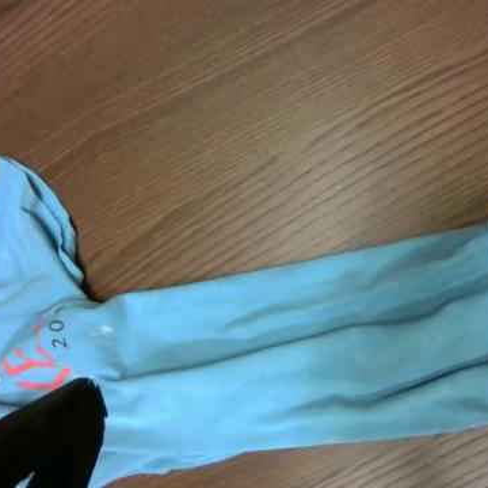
Q1. How far back from the lens is the blue cloth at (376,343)? I need it in m.
A1. ~0.393 meters

Q2. Lateral shift needed to align the end effector with the blue cloth? I need it in m.
A2. 0.059 meters to the right

